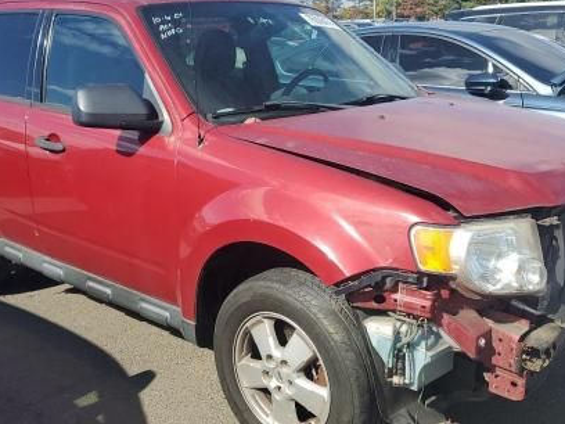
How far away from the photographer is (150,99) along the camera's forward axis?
135 inches

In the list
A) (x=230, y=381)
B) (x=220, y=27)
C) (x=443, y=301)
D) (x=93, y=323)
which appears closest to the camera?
(x=443, y=301)

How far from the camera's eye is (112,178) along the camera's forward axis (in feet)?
11.7

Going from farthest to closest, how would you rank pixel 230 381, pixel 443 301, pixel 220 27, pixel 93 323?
pixel 93 323 → pixel 220 27 → pixel 230 381 → pixel 443 301

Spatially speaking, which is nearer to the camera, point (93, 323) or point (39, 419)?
point (39, 419)

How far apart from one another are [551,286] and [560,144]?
2.16 feet

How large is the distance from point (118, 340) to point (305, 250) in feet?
6.57

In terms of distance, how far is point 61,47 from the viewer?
4.03 metres

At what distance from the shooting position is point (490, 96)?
5.81 metres

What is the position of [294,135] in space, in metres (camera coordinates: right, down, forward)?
(0.05, -0.32, 3.11)

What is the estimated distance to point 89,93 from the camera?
10.5ft

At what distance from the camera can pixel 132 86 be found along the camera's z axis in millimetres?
3506

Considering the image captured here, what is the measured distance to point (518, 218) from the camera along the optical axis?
2643 mm

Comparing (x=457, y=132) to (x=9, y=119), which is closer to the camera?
(x=457, y=132)

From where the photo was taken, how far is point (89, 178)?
3712mm

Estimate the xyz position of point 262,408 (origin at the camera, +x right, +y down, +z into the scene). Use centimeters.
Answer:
(-9, 84, 315)

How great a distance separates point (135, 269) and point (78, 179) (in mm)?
566

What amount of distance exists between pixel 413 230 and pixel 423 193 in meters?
0.17

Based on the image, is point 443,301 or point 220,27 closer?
point 443,301

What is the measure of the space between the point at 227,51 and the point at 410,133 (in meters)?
1.07

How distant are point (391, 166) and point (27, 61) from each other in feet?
8.00

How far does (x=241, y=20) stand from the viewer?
3.93m

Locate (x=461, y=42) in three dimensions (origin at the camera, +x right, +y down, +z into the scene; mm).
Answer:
(1616, -1528, 6684)
